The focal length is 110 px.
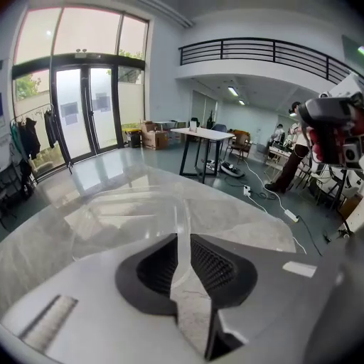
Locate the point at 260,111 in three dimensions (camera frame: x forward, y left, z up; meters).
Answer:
(4.746, -4.591, 4.146)

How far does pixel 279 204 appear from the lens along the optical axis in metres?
1.263

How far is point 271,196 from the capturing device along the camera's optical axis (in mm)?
1415

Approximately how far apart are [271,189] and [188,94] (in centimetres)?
455.4

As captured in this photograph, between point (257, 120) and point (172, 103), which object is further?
point (257, 120)

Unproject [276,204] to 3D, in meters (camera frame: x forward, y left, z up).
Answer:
(1.265, -1.406, -0.333)

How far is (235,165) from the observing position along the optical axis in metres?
2.283

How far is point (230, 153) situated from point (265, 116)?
16.070 feet

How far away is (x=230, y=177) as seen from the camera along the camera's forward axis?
1.844 m

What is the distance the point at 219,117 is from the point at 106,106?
661.5cm

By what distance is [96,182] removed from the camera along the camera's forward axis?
153.4cm

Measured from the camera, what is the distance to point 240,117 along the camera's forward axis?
18.473 ft

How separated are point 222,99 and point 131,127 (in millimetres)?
6004

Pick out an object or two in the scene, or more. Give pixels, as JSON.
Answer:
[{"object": "see-through container", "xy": [133, 205]}]

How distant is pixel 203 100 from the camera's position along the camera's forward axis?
470.9cm

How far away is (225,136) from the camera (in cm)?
120.0

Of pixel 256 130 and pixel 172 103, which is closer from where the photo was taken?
pixel 172 103

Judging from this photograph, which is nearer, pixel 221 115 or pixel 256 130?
pixel 256 130
